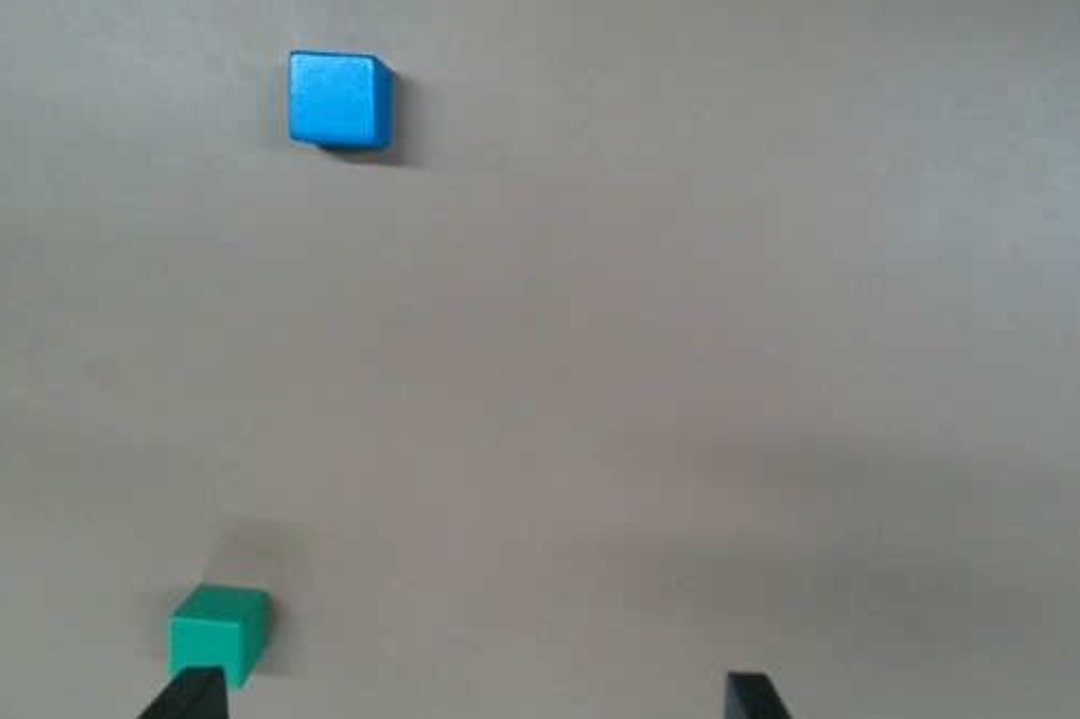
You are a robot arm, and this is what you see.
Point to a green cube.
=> 221,632
